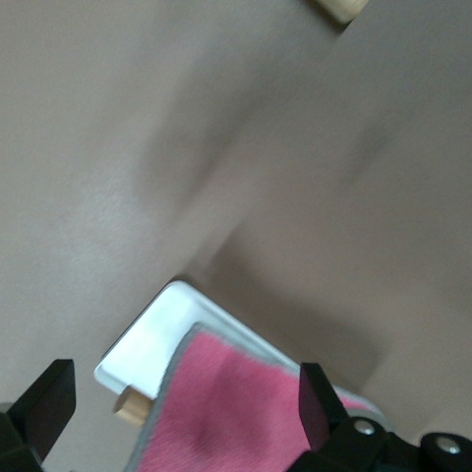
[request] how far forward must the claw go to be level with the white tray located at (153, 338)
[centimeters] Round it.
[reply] Still 12 centimeters.
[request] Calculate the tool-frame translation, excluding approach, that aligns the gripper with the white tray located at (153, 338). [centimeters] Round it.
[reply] The gripper should go 3 centimeters left and 2 centimeters down.
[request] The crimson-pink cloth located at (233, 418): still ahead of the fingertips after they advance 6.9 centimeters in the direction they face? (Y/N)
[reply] N
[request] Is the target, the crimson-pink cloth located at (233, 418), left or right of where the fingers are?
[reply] The crimson-pink cloth located at (233, 418)? right.
